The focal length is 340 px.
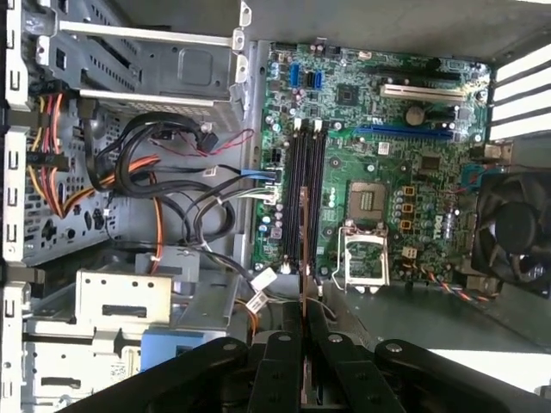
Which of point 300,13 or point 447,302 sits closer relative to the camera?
point 300,13

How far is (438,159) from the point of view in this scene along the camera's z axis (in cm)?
36.7

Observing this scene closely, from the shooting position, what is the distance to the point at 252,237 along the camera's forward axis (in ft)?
1.21

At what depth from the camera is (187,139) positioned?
35.6 cm

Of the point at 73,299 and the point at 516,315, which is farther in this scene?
the point at 516,315

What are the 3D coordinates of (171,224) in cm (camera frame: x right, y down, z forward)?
(-11.2, 1.5, 36.5)

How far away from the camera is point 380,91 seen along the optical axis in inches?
14.10

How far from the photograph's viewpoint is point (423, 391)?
0.10 meters

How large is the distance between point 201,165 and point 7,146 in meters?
0.18

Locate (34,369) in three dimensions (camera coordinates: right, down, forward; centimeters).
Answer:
(-15.7, 10.4, 21.9)

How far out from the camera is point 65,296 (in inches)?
10.07

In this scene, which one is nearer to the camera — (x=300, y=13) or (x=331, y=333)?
(x=331, y=333)

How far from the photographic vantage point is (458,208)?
37.5 centimetres

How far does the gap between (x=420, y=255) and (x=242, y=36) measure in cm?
29.2

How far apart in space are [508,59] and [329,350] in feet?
1.24

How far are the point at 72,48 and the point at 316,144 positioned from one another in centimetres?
22.2

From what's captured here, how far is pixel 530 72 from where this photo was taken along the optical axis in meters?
0.31
